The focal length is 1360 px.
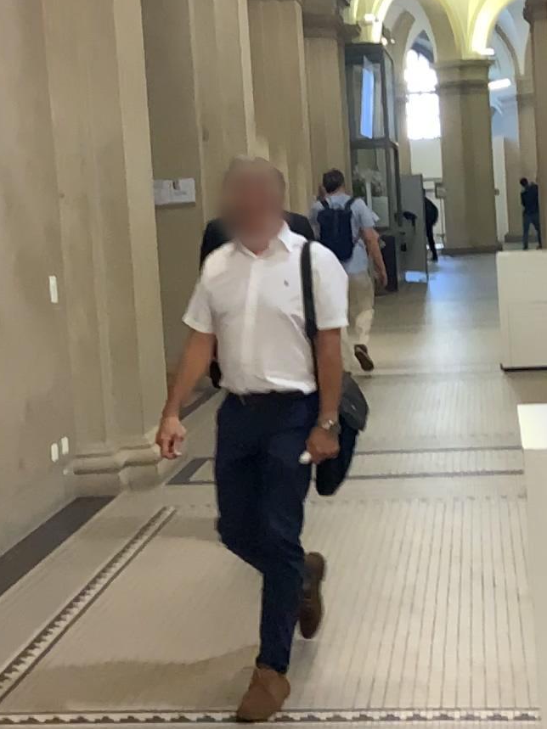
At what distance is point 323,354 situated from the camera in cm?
435

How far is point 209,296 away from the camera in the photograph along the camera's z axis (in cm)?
443

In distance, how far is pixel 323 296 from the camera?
432 centimetres

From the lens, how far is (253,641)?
188 inches

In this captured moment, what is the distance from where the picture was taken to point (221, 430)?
4.47 meters

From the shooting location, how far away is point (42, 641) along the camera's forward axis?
5.04 meters
